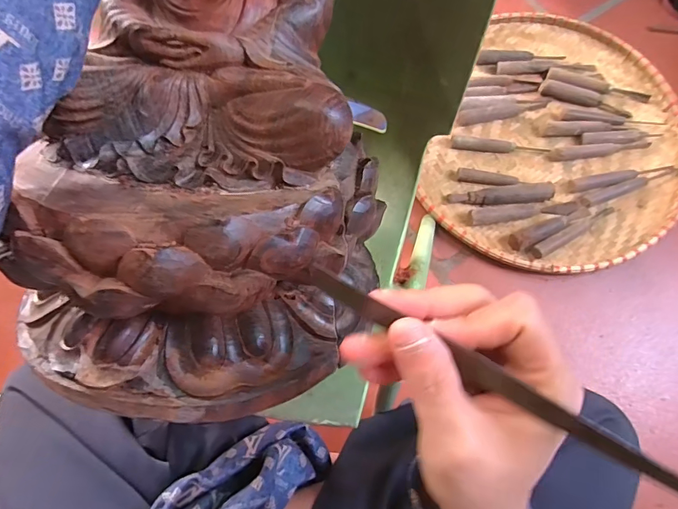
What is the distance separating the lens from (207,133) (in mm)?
241

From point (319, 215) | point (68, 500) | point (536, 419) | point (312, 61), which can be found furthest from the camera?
point (68, 500)

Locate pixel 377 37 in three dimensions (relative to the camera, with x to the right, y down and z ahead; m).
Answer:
(0.029, -0.163, 0.317)

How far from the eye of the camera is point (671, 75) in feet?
2.475

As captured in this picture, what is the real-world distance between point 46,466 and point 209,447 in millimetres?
144

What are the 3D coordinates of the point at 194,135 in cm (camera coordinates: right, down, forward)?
(-8.2, -6.7, 24.1)

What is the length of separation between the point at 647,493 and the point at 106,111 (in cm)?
74.0

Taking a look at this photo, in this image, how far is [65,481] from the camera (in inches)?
15.49

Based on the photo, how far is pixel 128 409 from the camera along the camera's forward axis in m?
0.237

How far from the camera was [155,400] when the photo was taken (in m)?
0.235

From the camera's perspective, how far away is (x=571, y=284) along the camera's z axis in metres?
0.651

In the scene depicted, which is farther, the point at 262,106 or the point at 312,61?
the point at 312,61

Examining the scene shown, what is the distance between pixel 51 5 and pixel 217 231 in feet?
0.395

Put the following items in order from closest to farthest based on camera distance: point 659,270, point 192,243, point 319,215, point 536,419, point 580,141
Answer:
point 536,419, point 192,243, point 319,215, point 659,270, point 580,141

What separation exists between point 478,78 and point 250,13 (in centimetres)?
61.0

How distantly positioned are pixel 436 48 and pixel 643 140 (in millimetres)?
614

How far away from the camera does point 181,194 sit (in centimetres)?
22.1

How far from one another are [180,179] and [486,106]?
2.108 feet

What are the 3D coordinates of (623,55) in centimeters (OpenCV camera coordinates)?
(51.2, -35.7, 75.6)

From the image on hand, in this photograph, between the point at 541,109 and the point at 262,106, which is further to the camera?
the point at 541,109

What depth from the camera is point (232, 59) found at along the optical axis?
234 millimetres

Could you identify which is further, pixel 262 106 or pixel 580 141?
pixel 580 141

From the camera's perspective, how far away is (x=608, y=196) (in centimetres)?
68.4
